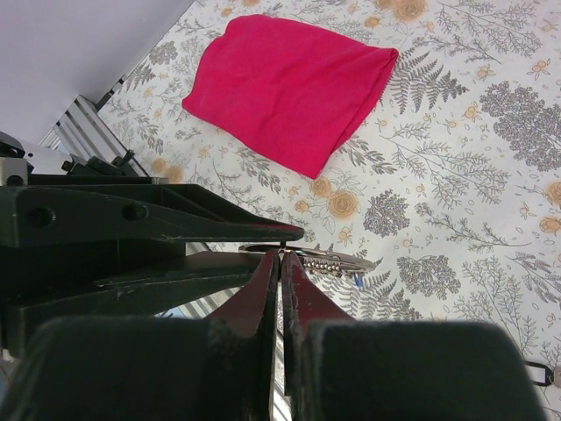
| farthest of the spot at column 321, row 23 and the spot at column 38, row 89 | the spot at column 38, row 89 |
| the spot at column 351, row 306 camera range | 43.3 centimeters |
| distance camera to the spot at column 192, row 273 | 15.6 centimeters |
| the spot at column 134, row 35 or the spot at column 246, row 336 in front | the spot at column 246, row 336 |
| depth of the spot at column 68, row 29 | 61.6 centimeters |
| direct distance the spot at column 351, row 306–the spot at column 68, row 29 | 68.2 centimeters |
